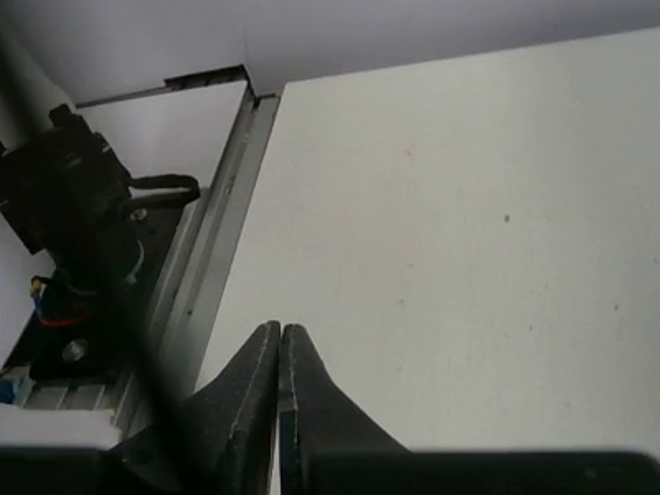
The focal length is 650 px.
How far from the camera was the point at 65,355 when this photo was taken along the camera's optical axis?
0.454 metres

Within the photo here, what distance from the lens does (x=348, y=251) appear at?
18.98 inches

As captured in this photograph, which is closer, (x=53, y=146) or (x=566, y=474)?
(x=566, y=474)

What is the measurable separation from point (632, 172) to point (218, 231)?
1.082ft

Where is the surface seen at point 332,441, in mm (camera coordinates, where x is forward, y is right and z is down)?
(82, 0, 25)

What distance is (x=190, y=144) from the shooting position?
0.646 m

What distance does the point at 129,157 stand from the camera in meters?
0.654

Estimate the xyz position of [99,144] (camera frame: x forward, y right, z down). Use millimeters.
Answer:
(417, -150, -67)

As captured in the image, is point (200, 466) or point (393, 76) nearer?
point (200, 466)

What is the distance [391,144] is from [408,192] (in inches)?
2.78

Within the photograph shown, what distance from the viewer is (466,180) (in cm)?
51.4

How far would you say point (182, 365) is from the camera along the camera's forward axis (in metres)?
0.453

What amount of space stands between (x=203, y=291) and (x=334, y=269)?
11.1cm

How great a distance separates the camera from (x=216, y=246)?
1.782ft

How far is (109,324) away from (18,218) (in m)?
0.104

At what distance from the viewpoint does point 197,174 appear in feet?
1.973

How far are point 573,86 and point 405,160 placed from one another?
16.7cm

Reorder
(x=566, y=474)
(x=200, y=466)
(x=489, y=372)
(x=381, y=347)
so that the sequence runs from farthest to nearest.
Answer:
(x=381, y=347), (x=489, y=372), (x=200, y=466), (x=566, y=474)

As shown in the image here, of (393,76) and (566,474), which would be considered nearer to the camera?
(566,474)

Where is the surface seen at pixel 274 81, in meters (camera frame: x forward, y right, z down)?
(0.736, -0.063, -0.187)

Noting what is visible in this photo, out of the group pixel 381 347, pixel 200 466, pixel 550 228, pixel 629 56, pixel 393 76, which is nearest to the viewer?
pixel 200 466

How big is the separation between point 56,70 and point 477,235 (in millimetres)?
546

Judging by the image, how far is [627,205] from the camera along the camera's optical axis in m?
0.456
